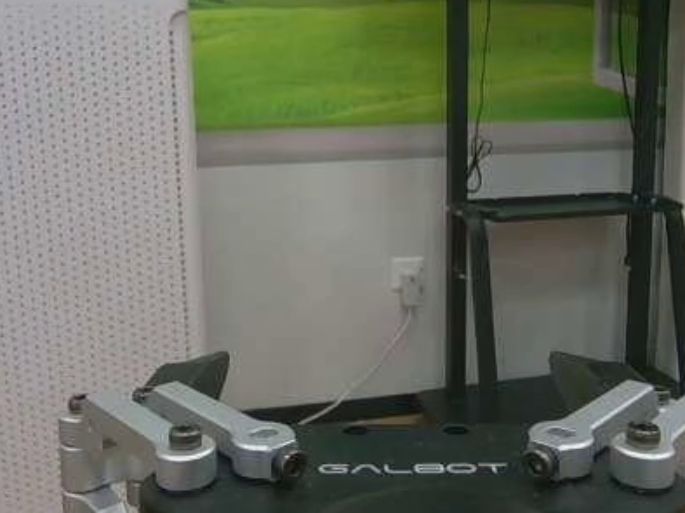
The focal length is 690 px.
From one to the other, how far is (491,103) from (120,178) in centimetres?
100.2

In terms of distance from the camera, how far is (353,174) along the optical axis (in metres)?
1.701

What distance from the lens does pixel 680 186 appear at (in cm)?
173.1

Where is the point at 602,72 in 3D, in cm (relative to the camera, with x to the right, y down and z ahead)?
(68.6, -48.6, 176.1)

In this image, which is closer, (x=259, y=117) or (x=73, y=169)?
(x=73, y=169)

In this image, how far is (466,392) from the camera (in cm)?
178.8

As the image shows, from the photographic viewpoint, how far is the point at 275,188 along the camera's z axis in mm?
1673

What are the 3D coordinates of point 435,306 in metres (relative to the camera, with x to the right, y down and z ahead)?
(0.245, 0.131, 1.814)

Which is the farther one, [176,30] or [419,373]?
[419,373]

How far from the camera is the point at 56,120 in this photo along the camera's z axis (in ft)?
3.487

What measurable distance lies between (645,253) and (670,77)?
464mm

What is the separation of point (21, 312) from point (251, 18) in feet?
2.789

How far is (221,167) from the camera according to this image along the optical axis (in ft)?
5.379

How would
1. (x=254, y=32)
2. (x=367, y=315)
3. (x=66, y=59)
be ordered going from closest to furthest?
(x=66, y=59), (x=254, y=32), (x=367, y=315)

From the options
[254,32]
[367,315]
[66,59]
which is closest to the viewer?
[66,59]

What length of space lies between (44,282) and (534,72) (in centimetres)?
126.2

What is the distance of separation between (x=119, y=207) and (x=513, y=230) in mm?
1070

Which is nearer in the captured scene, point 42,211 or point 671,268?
point 42,211

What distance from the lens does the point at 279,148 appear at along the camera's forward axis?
165.4 cm

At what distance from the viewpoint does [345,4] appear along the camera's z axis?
1.609m

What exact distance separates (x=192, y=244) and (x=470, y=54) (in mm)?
924

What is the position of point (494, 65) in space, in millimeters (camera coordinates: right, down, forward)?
(387, -486, 1705)

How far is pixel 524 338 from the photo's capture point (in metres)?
1.883
